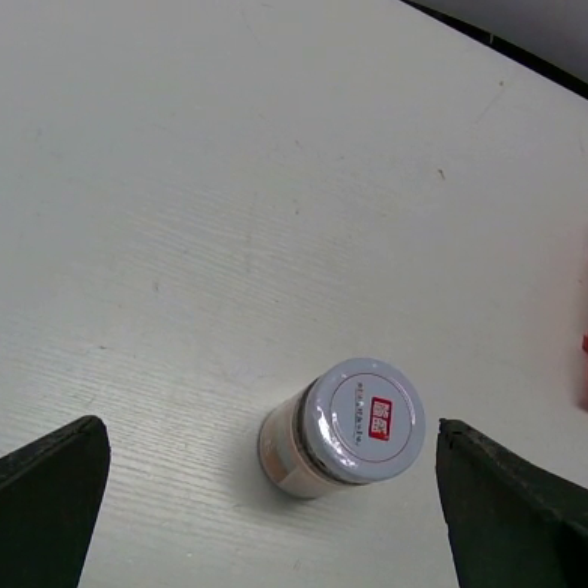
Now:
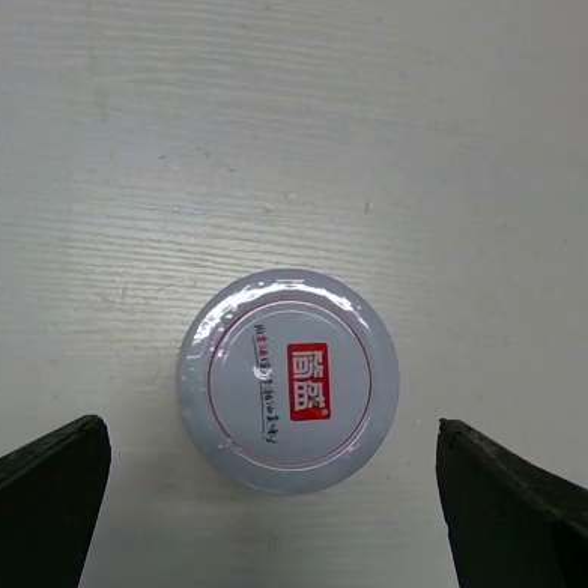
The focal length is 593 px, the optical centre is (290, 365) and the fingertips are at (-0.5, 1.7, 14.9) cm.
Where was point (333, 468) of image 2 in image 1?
[384, 469]
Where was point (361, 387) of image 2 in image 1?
[405, 430]
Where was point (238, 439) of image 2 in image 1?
[340, 438]
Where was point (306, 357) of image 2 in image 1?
[380, 405]
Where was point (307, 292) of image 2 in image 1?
[386, 375]
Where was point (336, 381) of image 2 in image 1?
[393, 422]
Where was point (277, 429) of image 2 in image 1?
[361, 438]
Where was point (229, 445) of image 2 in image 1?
[334, 441]
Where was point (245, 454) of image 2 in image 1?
[342, 448]
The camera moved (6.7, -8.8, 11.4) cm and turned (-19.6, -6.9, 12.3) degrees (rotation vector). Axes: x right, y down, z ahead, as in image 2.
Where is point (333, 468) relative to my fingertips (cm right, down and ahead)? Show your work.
In image 1: (384, 469)
Lens distortion: small
Corrected for the turn = (384, 469) rotated by (19.6, 6.9, -12.3) degrees = (458, 234)
Parallax in y = 234 - 468 = -234 px
Pixels from centre = 234 - 365 = -131 px
Depth = (focal length * move down - pixels from centre * move ahead) / parallax = (593 * (-8.8) - (-131) * 11.4) / (-234) = (-5218.4 - (-1493.4)) / (-234) = -3725 / (-234) = 15.9 cm
Right of the camera = (x - centre x) * depth / focal length = (333 - 290) * 15.9 / 593 = 1.2 cm
Down from the camera = (y - centre y) * depth / focal length = (468 - 365) * 15.9 / 593 = 2.8 cm
From the fingertips = (right, down, depth) - fingertips = (1.2, 2.8, 15.9) - (-0.5, 1.7, 14.9) = (1.7, 1.1, 1.0) cm
Between the fingers? maybe
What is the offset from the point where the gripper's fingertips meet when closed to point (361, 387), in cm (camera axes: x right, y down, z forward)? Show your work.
In image 1: (405, 430)
Lens distortion: small
Corrected for the turn = (405, 430) rotated by (19.6, 6.9, -12.3) degrees = (475, 188)
Parallax in y = 188 - 387 = -199 px
Pixels from centre = 188 - 365 = -177 px
Depth = (focal length * move down - pixels from centre * move ahead) / parallax = (593 * (-8.8) - (-177) * 11.4) / (-199) = (-5218.4 - (-2017.8)) / (-199) = -3200.6 / (-199) = 16.1 cm
Right of the camera = (x - centre x) * depth / focal length = (361 - 290) * 16.1 / 593 = 1.9 cm
Down from the camera = (y - centre y) * depth / focal length = (387 - 365) * 16.1 / 593 = 0.6 cm
From the fingertips = (right, down, depth) - fingertips = (1.9, 0.6, 16.1) - (-0.5, 1.7, 14.9) = (2.4, -1.1, 1.2) cm
Between the fingers? no
